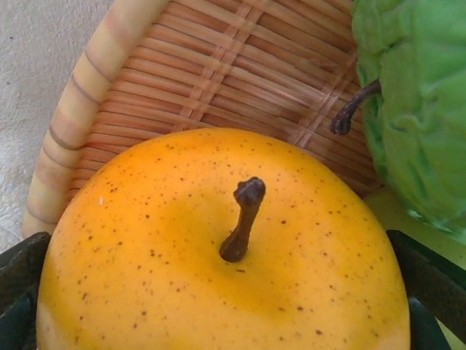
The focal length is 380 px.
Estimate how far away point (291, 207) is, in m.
0.077
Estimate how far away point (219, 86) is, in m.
0.108
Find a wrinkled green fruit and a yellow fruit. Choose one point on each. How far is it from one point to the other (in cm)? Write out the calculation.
Wrinkled green fruit: pixel (440, 11), depth ~ 5.7 cm
Yellow fruit: pixel (136, 281), depth ~ 6.3 cm
Offset across the image ~ 6.5 cm
Depth offset = 6.3 - 5.7 = 0.6 cm
Straight-line distance = sqrt(offset across the image**2 + depth offset**2) = sqrt(6.5**2 + 0.6**2) = 6.5 cm
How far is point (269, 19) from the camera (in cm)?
10.0
